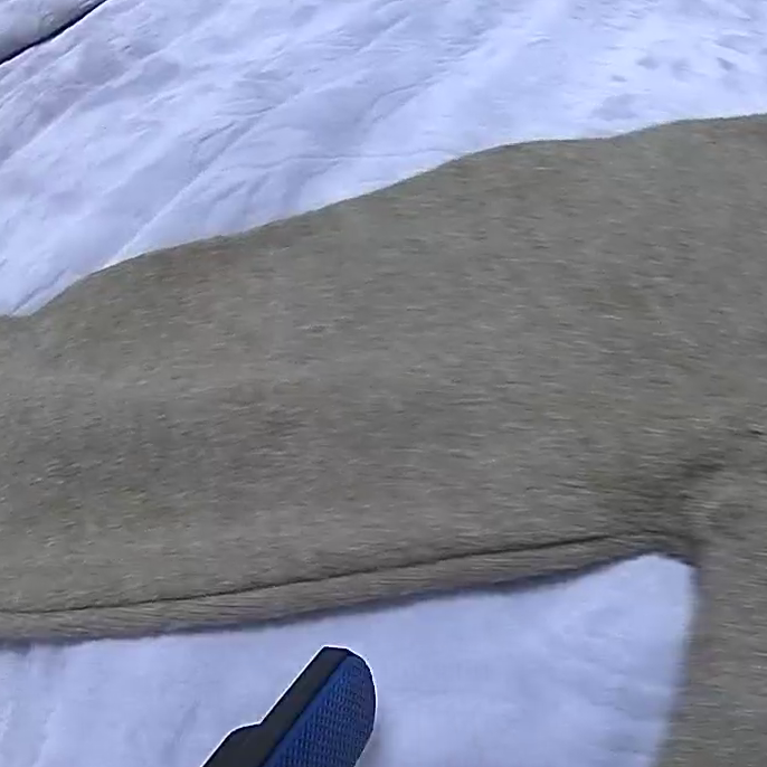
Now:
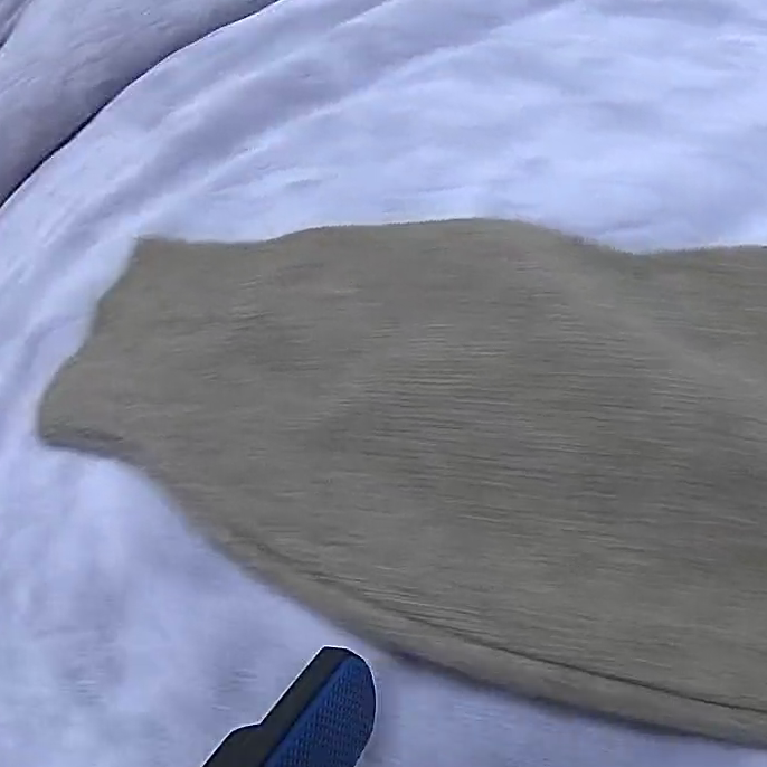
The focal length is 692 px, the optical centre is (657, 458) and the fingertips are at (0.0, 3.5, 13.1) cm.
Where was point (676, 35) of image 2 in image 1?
[123, 111]
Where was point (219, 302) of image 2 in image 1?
out of view
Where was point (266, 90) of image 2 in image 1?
out of view
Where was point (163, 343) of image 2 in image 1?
out of view
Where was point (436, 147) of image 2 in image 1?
out of view
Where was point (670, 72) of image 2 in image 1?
[103, 149]
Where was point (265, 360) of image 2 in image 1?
out of view
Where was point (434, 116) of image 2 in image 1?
out of view
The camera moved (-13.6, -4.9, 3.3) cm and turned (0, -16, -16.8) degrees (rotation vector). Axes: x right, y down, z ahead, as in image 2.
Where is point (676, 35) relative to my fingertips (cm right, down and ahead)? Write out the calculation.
Same point in image 1: (123, 111)
Lens distortion: too large to triangulate
Depth ≈ 25.0 cm
Right of the camera ≈ 0.8 cm
Down from the camera ≈ -17.7 cm
Offset = (right, down, depth) - fingertips = (0.8, -17.7, 25.0) - (0.0, 3.5, 13.1) = (0.8, -21.2, 11.9) cm
Would closing now pinch that exact spot? no
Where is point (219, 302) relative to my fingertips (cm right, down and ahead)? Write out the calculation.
Same point in image 1: out of view, so can't triangulate
Depth ≈ 17.3 cm
Right of the camera ≈ -13.1 cm
Down from the camera ≈ -4.7 cm
Offset = (right, down, depth) - fingertips = (-13.1, -4.7, 17.3) - (0.0, 3.5, 13.1) = (-13.1, -8.2, 4.2) cm
Would closing now pinch that exact spot? no
